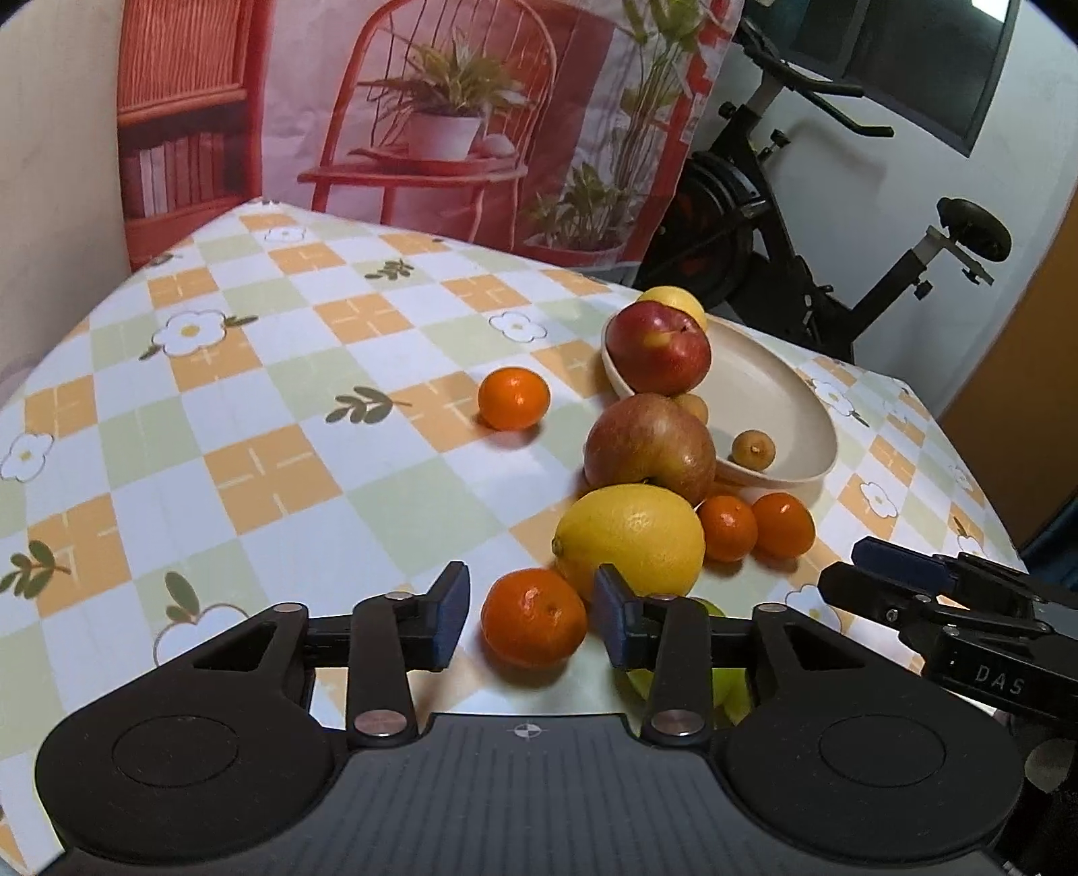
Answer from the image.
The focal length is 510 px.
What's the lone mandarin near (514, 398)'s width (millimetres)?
41 mm, roughly.

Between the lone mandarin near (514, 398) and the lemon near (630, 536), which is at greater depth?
the lone mandarin

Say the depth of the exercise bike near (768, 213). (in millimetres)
Depth: 1121 mm.

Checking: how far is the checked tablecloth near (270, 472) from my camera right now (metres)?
0.23 m or so.

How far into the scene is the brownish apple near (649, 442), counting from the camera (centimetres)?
23 cm or so.

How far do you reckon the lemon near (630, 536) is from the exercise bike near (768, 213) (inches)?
51 in

